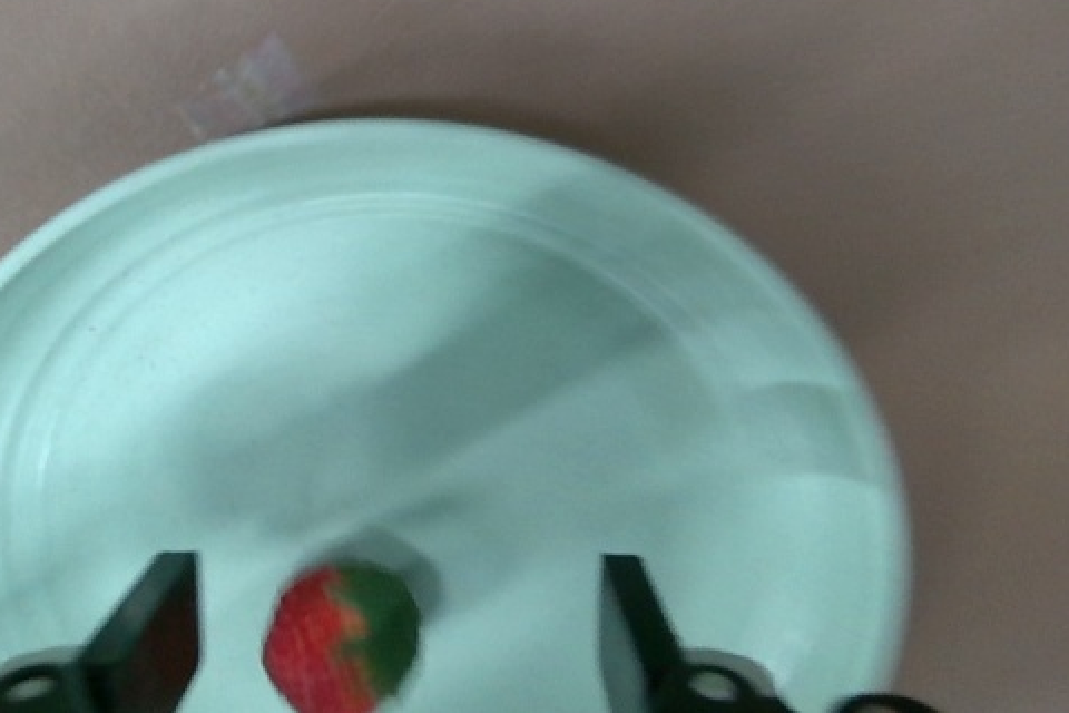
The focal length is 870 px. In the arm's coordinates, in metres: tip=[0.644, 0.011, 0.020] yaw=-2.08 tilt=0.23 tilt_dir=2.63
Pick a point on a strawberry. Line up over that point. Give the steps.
Strawberry: pixel (341, 642)
Spot straight below the gripper: (406, 510)
Offset right in the picture ≈ -0.012 m
Offset up in the picture ≈ -0.014 m
Picture right, in the arm's axes = (cos(yaw), sin(yaw)) = (cos(-2.08), sin(-2.08)) = (-0.487, -0.873)
Picture up, in the arm's axes = (-sin(yaw), cos(yaw)) = (0.873, -0.487)
Move = offset right × picture right + offset up × picture up = -0.012 × (-0.487, -0.873) + (-0.014) × (0.873, -0.487) = (-0.006, 0.017) m
Target = tip + move = (0.644, 0.011) + (-0.006, 0.017) = (0.638, 0.028) m
Length of the move = √((-0.006)² + 0.017²) = 0.018 m
Lined up before the move (within 0.02 m)? 0.018 < 0.02, so yes
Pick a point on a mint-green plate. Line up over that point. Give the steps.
Mint-green plate: pixel (455, 342)
Spot straight below the gripper: (406, 510)
Offset right in the picture ≈ 0.012 m
Offset up in the picture ≈ 0.039 m
Picture right, in the arm's axes = (cos(yaw), sin(yaw)) = (cos(-2.08), sin(-2.08)) = (-0.487, -0.873)
Picture up, in the arm's axes = (-sin(yaw), cos(yaw)) = (0.873, -0.487)
Move = offset right × picture right + offset up × picture up = 0.012 × (-0.487, -0.873) + 0.039 × (0.873, -0.487) = (0.028, -0.029) m
Target = tip + move = (0.644, 0.011) + (0.028, -0.029) = (0.672, -0.018) m
Length of the move = √(0.028² + (-0.029)²) = 0.040 m
Lined up before the move (within 0.02 m)? 0.040 ≥ 0.02, so no
